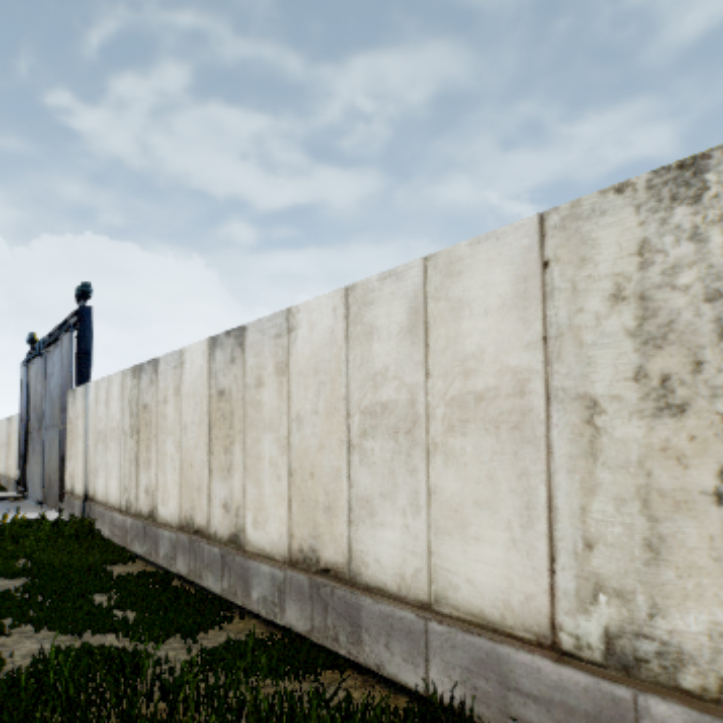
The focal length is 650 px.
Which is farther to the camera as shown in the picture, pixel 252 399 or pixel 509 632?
pixel 252 399

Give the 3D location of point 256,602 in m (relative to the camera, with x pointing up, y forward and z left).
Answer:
(-2.97, 7.71, 1.30)

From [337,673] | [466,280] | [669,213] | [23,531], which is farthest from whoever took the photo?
[23,531]

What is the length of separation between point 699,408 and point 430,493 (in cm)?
230

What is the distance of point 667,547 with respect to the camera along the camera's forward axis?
3.67 meters

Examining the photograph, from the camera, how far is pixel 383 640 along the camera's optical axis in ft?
18.5

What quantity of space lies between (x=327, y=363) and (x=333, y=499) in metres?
1.40

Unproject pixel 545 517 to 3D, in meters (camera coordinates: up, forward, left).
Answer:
(-1.06, 4.36, -1.23)

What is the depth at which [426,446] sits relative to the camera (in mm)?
5400

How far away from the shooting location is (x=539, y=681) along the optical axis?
424 cm

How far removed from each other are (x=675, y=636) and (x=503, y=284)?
8.31 feet

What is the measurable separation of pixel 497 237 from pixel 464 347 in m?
0.85

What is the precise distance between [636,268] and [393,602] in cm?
339

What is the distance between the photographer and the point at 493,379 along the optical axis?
484 cm

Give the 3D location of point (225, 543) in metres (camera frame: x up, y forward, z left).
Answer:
(-2.51, 8.64, 1.86)

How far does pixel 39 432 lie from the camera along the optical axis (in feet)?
77.8

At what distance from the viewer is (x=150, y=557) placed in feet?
36.7

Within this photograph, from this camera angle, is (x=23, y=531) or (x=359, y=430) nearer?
(x=359, y=430)

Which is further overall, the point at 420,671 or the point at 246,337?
the point at 246,337

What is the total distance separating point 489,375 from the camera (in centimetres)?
488

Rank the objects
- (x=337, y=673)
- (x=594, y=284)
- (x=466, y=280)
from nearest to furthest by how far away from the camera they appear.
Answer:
(x=594, y=284), (x=466, y=280), (x=337, y=673)

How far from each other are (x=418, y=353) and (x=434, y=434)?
718 mm

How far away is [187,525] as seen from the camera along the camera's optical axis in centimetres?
988
